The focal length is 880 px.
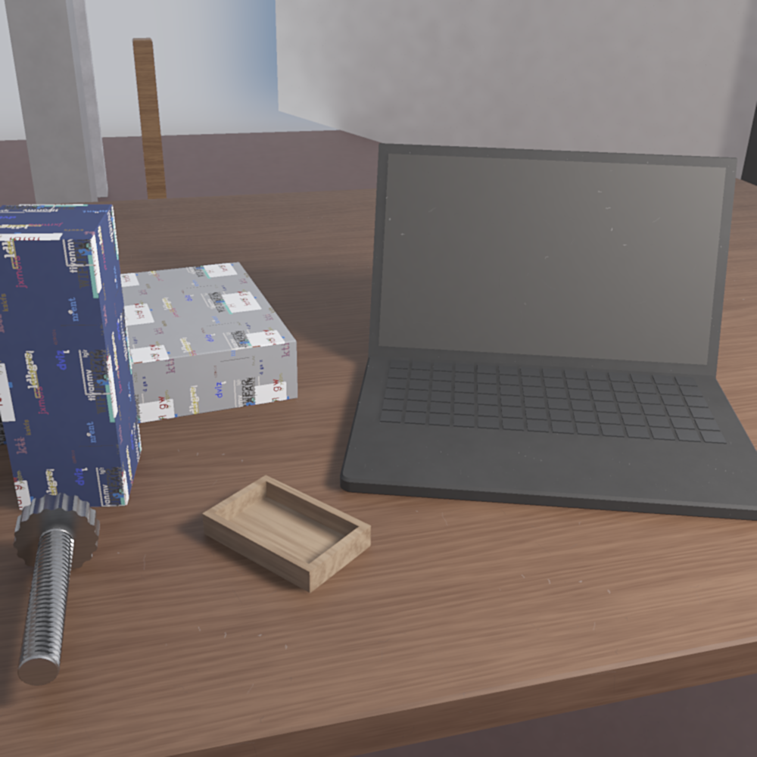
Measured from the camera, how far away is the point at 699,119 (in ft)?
10.69

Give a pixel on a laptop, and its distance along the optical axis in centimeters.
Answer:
[550,333], 77.4 centimeters

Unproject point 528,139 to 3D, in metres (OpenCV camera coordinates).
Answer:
(0.681, -1.082, 3.977)

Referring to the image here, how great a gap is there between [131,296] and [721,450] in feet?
1.69

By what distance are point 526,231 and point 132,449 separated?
38.0 centimetres

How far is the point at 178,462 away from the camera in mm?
646

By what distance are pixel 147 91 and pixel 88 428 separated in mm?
1631

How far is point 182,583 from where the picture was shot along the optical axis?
0.53 metres

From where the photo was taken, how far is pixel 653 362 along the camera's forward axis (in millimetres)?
771

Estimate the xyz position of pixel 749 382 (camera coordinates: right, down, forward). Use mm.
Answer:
(331, 4, 784)

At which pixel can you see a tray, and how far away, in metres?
[287,532], 0.569 metres

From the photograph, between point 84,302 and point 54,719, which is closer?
point 54,719

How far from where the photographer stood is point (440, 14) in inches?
166.96

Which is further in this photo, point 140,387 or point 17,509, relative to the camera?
point 140,387

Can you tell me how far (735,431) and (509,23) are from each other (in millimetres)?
3614

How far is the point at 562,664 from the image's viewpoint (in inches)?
18.70

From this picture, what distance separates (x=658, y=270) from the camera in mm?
761

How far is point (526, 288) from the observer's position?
772mm

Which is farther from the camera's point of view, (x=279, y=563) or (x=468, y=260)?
(x=468, y=260)
